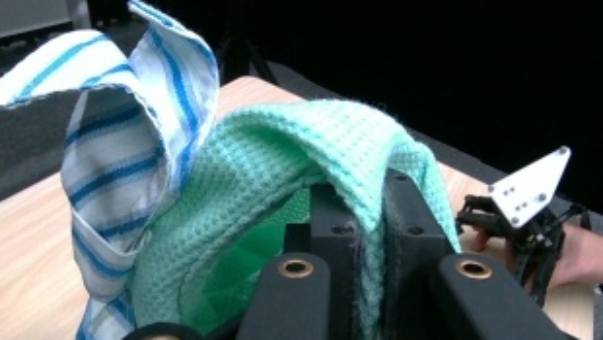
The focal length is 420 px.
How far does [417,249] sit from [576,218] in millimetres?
481

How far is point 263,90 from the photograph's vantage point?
713 mm

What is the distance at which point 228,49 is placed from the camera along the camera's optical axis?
170.4cm

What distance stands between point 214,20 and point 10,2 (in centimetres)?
70.9

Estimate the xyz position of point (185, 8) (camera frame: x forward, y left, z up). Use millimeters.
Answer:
(1789, 481, 673)

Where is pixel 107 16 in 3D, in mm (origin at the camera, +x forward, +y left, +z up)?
(2177, 974, 775)

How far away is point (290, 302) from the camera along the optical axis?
0.063 metres

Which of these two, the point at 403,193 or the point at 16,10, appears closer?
the point at 403,193

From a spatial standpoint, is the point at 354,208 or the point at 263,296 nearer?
the point at 263,296

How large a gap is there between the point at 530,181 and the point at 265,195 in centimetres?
37.1

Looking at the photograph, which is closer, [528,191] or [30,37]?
[528,191]

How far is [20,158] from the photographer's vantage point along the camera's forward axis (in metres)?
1.418

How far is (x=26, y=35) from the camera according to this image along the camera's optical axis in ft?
6.264

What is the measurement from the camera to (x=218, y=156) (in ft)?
0.332

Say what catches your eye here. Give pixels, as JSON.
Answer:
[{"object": "green cloth", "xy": [242, 234]}, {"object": "striped cloth", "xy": [117, 146]}]

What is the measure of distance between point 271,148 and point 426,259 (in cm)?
4.3

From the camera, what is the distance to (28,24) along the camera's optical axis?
64.22 inches

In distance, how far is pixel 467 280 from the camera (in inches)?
2.60
